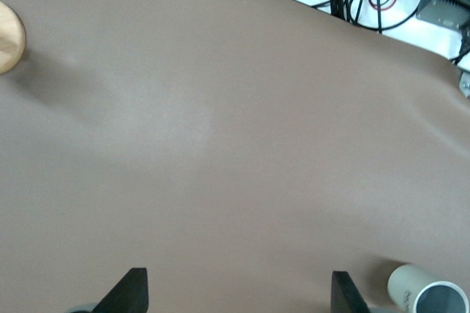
need to line the fingers up with the cup at (435, 305), which way, left or right? Answer in a sentence. Answer: With respect to the fingers, the cup at (435, 305) is located on the right.
Up or down, in the image from the gripper's camera, to point the fingers at the cup at (435, 305)? Answer in a sentence. Answer: To point right at the cup at (435, 305), the image-frame shift for the gripper is down.
